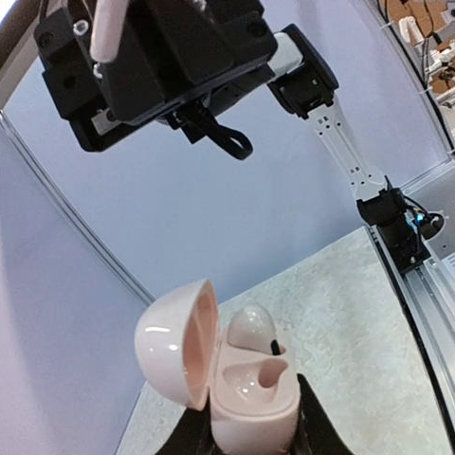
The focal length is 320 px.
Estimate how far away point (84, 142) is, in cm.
12.8
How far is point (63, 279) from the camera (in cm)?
79.5
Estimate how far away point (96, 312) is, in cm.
83.3
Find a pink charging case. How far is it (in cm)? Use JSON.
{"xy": [189, 362], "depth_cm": 6.7}
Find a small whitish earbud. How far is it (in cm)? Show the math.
Location: (251, 331)
Edge pixels: (230, 322), (275, 332)
Size in the image = sqrt((275 - 230)^2 + (332 - 322)^2) = 46 px
Physical size ≈ 1.3 cm
Distance = focal length * physical size / size in the image = 320 * 1.3 / 46 = 9.0 cm
